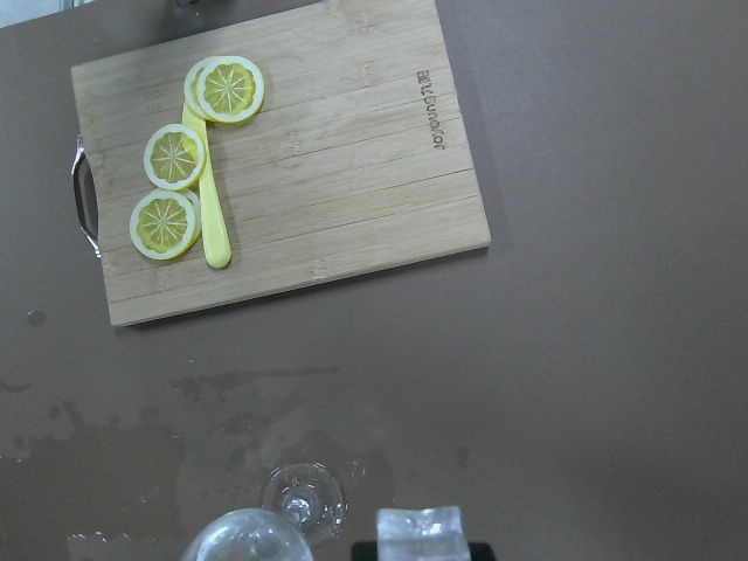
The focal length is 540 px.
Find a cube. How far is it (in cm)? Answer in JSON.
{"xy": [418, 527], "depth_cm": 13.8}
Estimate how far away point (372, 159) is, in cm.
45.3
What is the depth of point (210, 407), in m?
0.464
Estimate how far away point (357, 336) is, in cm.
45.7
